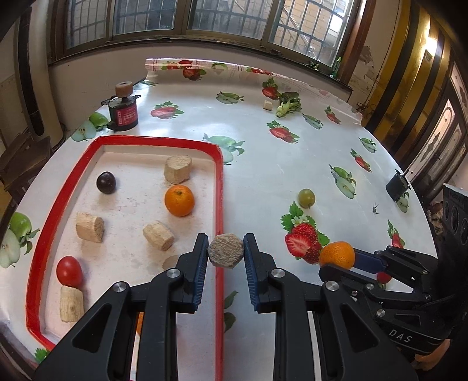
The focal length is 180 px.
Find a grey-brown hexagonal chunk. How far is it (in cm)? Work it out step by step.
Location: (225, 250)
Edges: (225, 233), (225, 268)
Size in pixels = 268 − 233 = 35 px
True size ≈ 2.3 cm
Depth = focal length × true size / size in pixels = 180 × 2.3 / 35 = 11.8 cm
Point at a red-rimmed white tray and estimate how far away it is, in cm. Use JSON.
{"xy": [219, 187], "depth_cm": 21.5}
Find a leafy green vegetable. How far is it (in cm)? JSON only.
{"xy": [288, 104], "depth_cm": 45.5}
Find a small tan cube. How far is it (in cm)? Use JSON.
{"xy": [267, 105], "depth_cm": 44.8}
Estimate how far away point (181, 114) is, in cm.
36.2
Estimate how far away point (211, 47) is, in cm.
96.2
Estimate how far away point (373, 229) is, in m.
0.253
